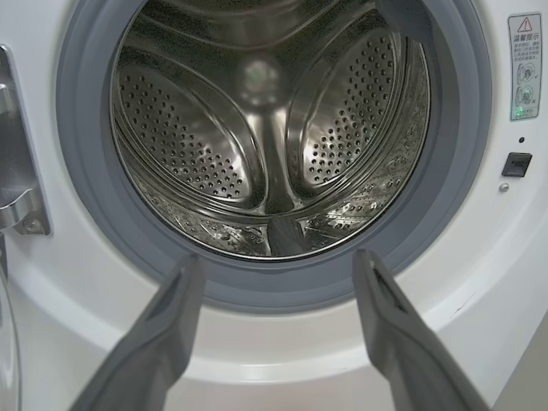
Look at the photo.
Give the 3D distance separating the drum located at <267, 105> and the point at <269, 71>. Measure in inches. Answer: 1.9
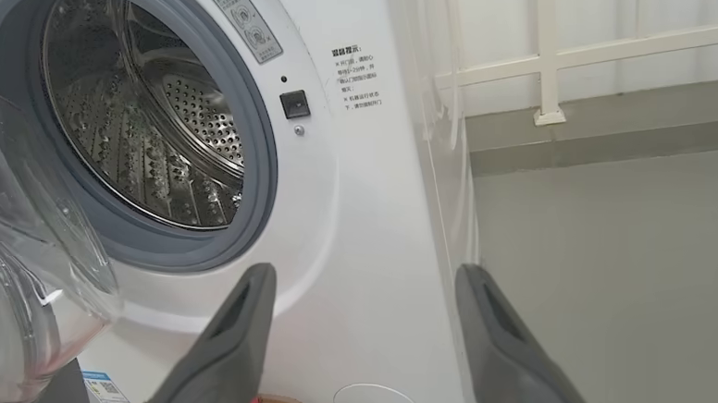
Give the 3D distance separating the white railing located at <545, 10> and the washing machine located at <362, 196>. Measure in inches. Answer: 30.3
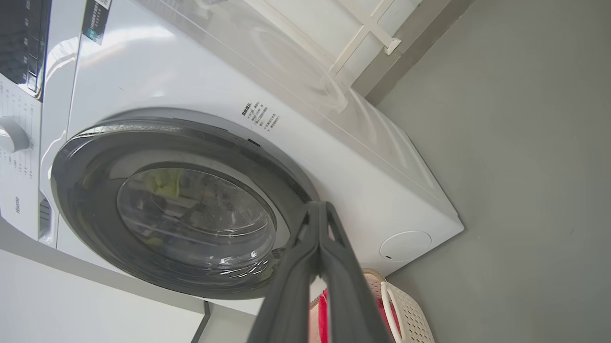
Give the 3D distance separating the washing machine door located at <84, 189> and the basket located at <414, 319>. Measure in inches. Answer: 22.1
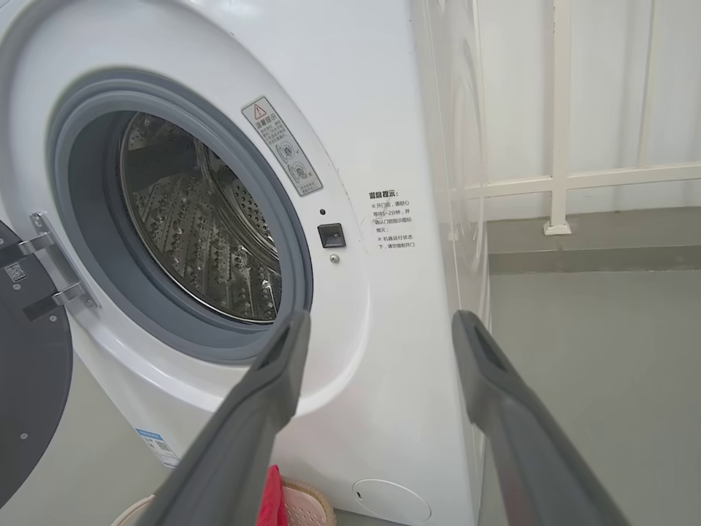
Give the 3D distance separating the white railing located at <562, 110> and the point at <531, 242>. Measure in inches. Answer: 13.6
